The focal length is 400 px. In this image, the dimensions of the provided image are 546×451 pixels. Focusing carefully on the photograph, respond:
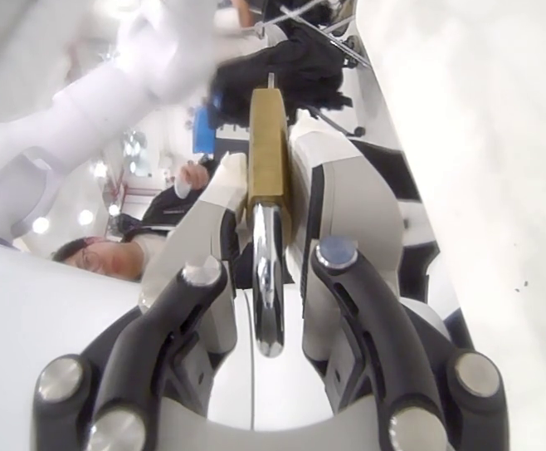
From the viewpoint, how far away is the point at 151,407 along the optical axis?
6.7cm

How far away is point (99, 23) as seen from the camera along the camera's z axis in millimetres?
4305

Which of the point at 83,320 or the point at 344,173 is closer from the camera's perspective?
the point at 344,173

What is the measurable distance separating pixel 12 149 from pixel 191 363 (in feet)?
1.606

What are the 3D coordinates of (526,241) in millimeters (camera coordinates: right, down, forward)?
(146, 10, 228)

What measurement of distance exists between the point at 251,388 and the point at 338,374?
0.289 m

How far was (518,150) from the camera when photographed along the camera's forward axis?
0.231 metres

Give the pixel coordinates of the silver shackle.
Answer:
(267, 287)

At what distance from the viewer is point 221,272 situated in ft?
0.282

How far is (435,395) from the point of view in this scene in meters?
0.068

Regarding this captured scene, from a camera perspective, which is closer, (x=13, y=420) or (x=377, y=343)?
(x=377, y=343)

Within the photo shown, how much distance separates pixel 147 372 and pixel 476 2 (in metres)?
0.310

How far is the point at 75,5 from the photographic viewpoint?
4066 millimetres

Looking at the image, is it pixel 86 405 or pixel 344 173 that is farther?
pixel 344 173

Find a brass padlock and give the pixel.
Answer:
[264, 145]

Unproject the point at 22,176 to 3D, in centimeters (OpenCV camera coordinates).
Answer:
(-30.3, -5.8, 47.9)

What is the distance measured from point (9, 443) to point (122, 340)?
30.9cm

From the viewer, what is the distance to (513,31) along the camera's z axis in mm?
227

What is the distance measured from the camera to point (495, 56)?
0.244m
